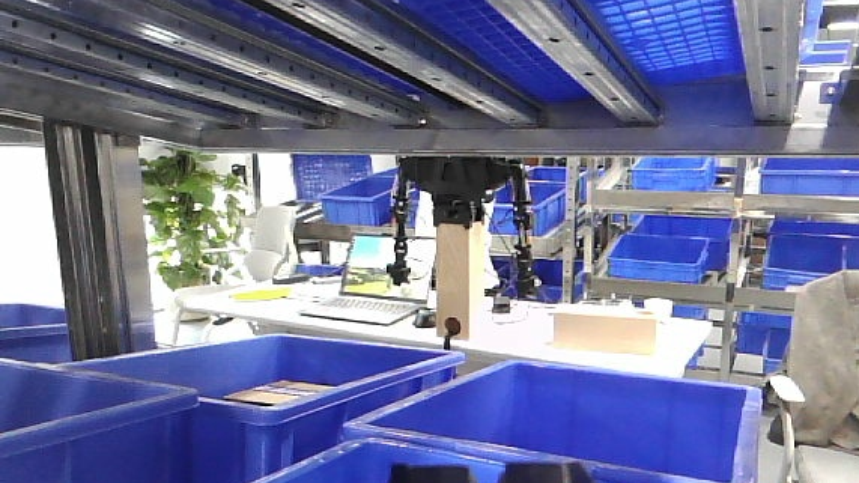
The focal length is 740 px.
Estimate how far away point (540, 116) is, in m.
0.889
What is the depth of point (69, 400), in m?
0.722
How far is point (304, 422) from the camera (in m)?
0.721
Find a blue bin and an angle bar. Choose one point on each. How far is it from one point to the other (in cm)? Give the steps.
Blue bin: pixel (623, 425), depth ~ 97.9 cm
Angle bar: pixel (530, 0), depth ~ 45.0 cm
Gap across the image ~ 37.3 cm
Depth gap = 97.9 - 45.0 = 52.9 cm
Distance = sqrt(gap across the image**2 + depth gap**2) = sqrt(37.3**2 + 52.9**2) = 64.7 cm
